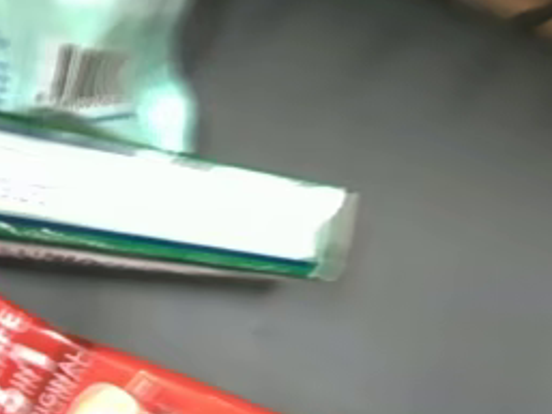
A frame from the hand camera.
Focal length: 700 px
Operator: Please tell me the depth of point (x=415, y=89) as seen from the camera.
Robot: around 23.8 cm
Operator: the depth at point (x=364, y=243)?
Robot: around 23.1 cm
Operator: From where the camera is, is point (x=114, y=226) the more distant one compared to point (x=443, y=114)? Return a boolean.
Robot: false
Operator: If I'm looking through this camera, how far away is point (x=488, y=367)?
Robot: around 24.5 cm
